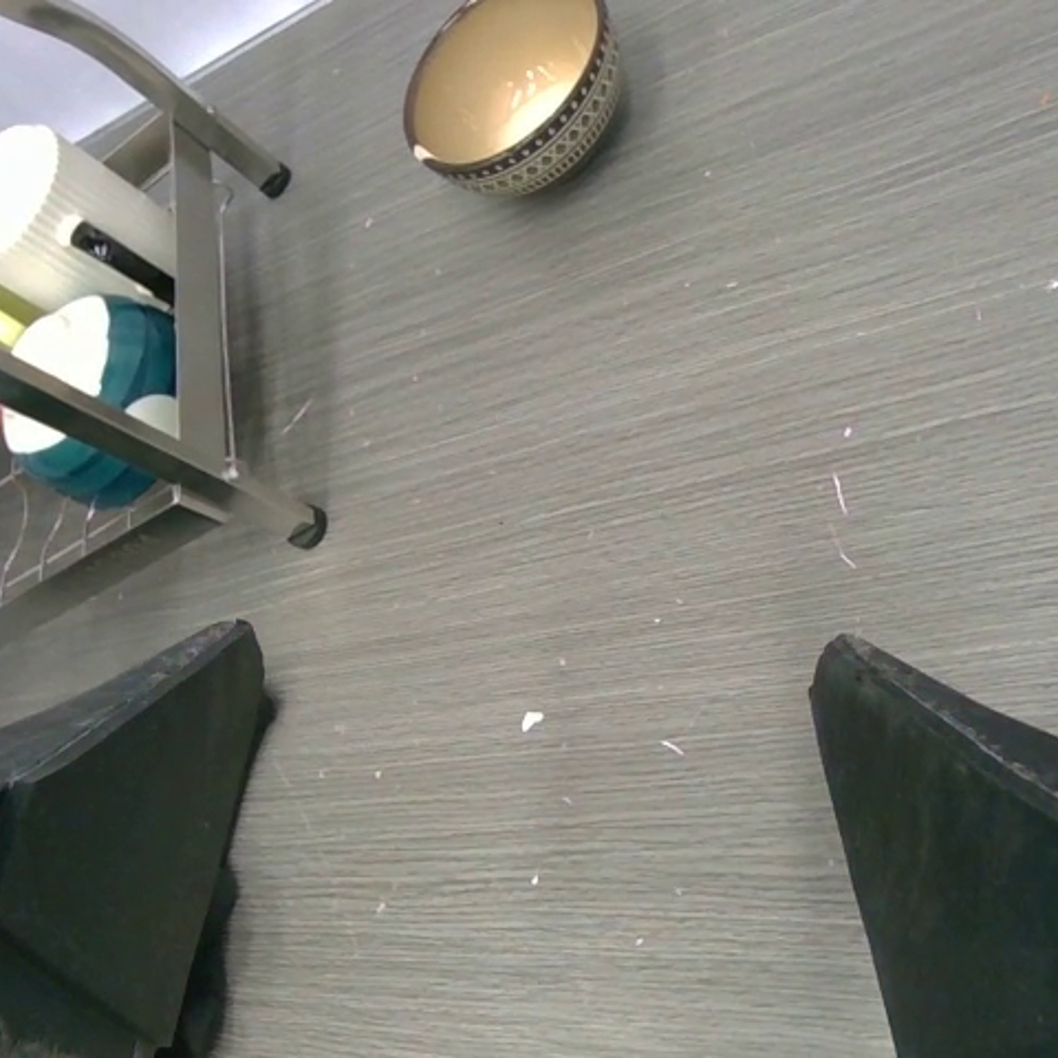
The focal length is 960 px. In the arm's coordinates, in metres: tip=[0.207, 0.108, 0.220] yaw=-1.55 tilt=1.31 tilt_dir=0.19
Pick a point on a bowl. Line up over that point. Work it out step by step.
Bowl: at (512, 93)
Spot straight below the gripper: (874, 799)
Offset right in the image ≈ -0.114 m
Offset up in the image ≈ 0.330 m
Image right, in the arm's axes = (cos(yaw), sin(yaw)) = (cos(-1.55), sin(-1.55)) = (0.021, -1.000)
Image up, in the arm's axes = (-sin(yaw), cos(yaw)) = (1.000, 0.021)
Move = offset right × image right + offset up × image up = -0.114 × (0.021, -1.000) + 0.330 × (1.000, 0.021) = (0.328, 0.121) m
New position = tip + move = (0.207, 0.108) + (0.328, 0.121) = (0.535, 0.229) m
Distance to move = √(0.328² + 0.121²) = 0.350 m
Lined up before moving (within 0.02 m)? 0.350 ≥ 0.02, so no
